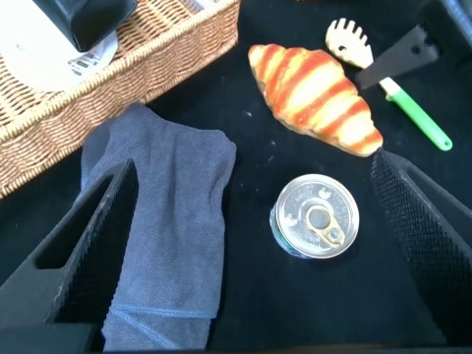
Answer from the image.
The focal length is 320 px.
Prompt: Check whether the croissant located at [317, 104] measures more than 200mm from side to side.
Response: no

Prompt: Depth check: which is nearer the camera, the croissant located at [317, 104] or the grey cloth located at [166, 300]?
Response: grey cloth

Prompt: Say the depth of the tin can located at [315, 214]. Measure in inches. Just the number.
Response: 9.8

